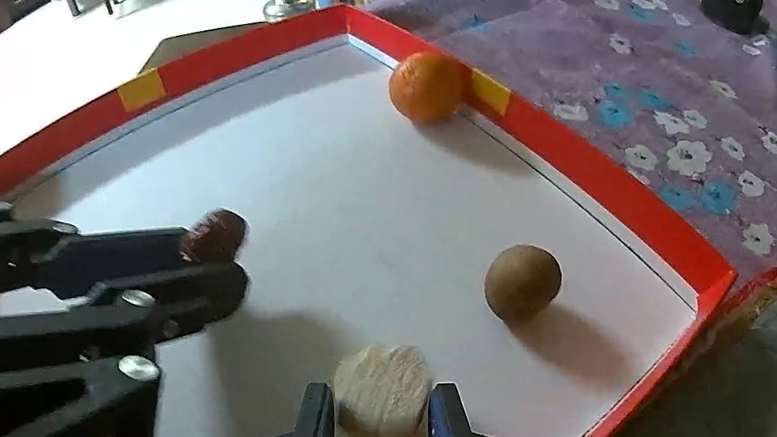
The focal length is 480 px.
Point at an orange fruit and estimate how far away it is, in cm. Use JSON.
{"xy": [426, 85], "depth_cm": 20.2}
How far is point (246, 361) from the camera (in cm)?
15.1
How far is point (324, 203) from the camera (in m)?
0.192
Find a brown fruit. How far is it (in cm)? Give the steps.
Location: (525, 278)
Endpoints: (492, 310), (549, 253)
Size in pixels = √((549 − 492)² + (310 − 253)²) = 81 px
Actual size ≈ 2.6 cm
Distance = focal length × actual size / size in pixels = 480 × 2.6 / 81 = 15.4 cm
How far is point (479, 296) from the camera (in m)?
0.163
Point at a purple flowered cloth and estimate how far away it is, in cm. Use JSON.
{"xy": [715, 117], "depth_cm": 22.5}
